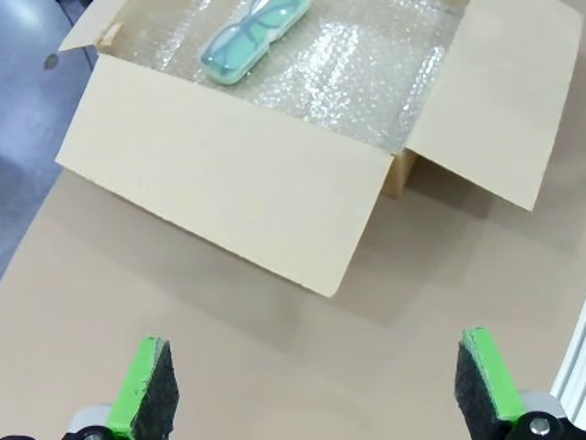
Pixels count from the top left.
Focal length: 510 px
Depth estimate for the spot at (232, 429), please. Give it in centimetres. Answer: 45.5 centimetres.
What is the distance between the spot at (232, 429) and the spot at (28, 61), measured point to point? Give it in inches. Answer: 77.4 inches.
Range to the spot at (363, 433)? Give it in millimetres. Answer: 434 millimetres.
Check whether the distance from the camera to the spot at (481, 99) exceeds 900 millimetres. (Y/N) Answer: N.
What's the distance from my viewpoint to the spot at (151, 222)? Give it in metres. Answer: 0.542 metres.
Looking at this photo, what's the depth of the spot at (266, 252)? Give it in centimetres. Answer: 43.0 centimetres.
